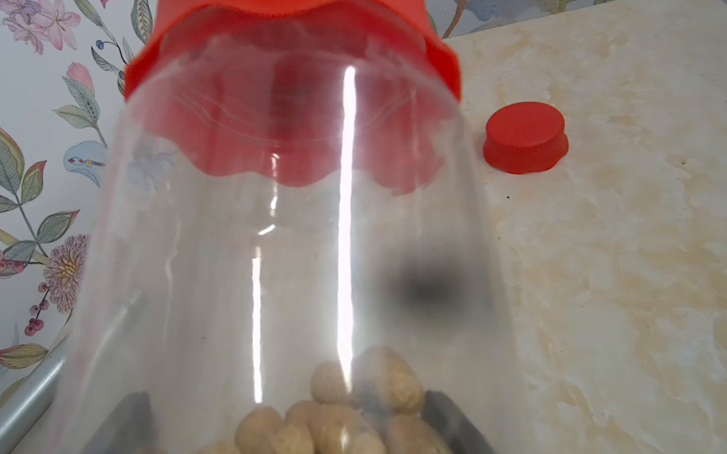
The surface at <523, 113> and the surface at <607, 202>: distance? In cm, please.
10.7 centimeters
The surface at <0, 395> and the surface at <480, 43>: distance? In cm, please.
69.8 centimeters
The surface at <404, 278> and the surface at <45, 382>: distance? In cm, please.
45.3 centimeters
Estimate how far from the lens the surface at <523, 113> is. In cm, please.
42.6 centimeters
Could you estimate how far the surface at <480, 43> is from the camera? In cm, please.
58.0 centimeters
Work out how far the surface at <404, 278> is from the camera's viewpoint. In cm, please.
5.3 centimeters
